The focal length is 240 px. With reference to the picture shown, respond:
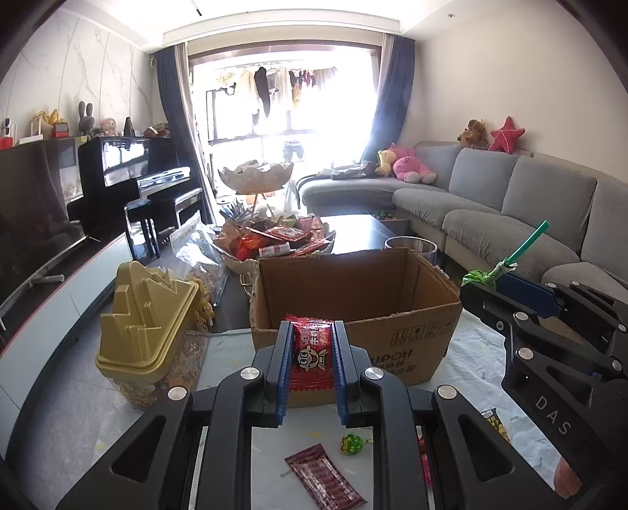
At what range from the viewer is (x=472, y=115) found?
5.154 ft

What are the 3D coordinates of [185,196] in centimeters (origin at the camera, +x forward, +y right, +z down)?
(187.0, -110.8, -62.2)

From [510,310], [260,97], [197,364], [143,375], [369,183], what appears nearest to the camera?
[510,310]

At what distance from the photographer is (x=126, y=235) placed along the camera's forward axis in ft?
4.130

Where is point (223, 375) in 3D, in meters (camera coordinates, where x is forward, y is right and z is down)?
(0.327, -0.134, 0.166)

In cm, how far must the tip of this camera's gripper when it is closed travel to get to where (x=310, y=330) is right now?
1.8

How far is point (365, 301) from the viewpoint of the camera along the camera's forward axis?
1.256 ft

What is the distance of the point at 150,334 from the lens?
0.236m

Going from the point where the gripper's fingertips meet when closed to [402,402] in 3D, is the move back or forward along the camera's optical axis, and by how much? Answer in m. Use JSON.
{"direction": "back", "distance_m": 0.071}

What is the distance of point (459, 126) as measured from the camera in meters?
1.802

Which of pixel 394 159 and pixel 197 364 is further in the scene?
pixel 394 159

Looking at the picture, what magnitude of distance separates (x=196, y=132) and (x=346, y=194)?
186.2 cm

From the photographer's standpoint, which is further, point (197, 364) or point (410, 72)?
point (410, 72)

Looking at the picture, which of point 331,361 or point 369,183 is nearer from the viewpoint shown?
point 331,361

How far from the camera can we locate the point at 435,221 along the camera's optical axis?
50.76 inches

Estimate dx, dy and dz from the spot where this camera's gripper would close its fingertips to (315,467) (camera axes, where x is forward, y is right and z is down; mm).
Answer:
(66, 5, 184)

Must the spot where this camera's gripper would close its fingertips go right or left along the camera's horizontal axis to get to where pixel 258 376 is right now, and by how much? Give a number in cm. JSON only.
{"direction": "left", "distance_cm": 1.7}

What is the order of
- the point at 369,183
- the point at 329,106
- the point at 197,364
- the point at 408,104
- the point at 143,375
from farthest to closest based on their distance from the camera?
the point at 329,106 → the point at 408,104 → the point at 369,183 → the point at 197,364 → the point at 143,375

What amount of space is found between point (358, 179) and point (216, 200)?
5.887 feet

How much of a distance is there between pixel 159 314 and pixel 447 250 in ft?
4.600

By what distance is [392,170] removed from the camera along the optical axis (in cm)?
229.0

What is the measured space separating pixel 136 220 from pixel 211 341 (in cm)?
189.8

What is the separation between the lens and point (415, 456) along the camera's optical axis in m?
0.040

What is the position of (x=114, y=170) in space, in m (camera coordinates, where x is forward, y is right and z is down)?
(1.214, -1.436, -0.707)

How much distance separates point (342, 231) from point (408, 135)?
238.4 centimetres

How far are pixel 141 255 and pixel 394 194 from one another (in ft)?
7.091

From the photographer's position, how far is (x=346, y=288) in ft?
1.202
